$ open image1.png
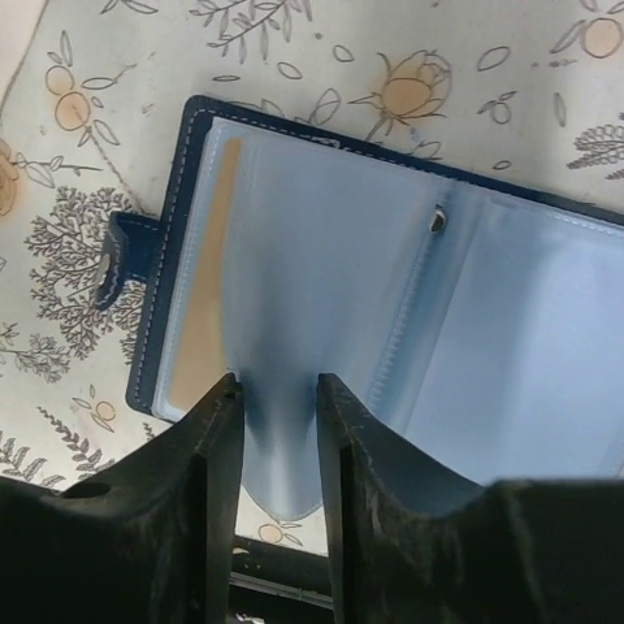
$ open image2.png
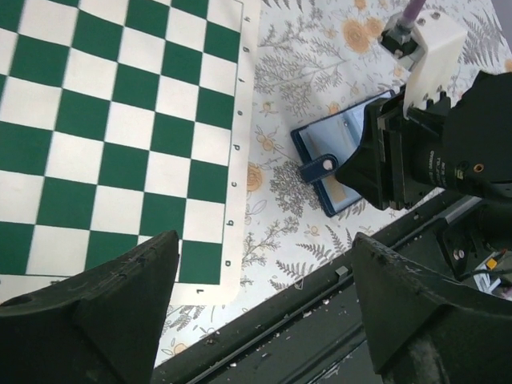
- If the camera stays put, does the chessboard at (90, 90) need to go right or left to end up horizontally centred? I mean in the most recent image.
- Right
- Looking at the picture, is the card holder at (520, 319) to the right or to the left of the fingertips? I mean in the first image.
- Right
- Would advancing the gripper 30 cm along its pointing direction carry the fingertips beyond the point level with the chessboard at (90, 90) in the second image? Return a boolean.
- True
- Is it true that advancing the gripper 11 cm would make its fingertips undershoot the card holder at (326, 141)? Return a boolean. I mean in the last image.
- True
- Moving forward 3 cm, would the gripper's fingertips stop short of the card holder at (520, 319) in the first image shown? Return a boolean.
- False
